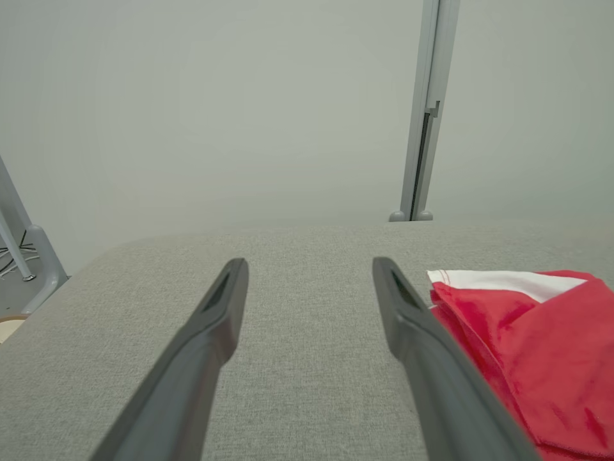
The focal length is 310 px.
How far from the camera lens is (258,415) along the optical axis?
21.3 cm

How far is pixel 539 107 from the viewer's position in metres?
0.697

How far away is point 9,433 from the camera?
0.708ft

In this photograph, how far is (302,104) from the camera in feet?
2.329

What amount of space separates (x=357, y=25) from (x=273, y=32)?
172mm

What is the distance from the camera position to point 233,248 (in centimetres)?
43.6

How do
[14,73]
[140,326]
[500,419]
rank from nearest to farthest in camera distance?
[500,419] < [140,326] < [14,73]

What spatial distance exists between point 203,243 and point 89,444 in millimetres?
283

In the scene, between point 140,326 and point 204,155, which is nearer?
point 140,326

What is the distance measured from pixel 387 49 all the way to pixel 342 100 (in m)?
0.134

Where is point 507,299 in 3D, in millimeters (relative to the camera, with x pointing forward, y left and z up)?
(224, -151, -51)

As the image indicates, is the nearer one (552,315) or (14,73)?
(552,315)

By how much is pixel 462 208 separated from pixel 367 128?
13.47 inches

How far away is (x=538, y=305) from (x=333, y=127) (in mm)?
603

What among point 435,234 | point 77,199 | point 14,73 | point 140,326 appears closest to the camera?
point 140,326

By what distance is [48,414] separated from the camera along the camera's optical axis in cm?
22.7

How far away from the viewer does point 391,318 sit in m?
0.081

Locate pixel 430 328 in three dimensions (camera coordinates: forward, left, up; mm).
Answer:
(72, -30, -23)

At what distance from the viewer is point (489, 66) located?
0.662 m

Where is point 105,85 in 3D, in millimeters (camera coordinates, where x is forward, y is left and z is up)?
(694, 435, 315)

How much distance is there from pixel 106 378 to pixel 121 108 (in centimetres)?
66.0

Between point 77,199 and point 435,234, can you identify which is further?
point 77,199

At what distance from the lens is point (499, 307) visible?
0.217 m
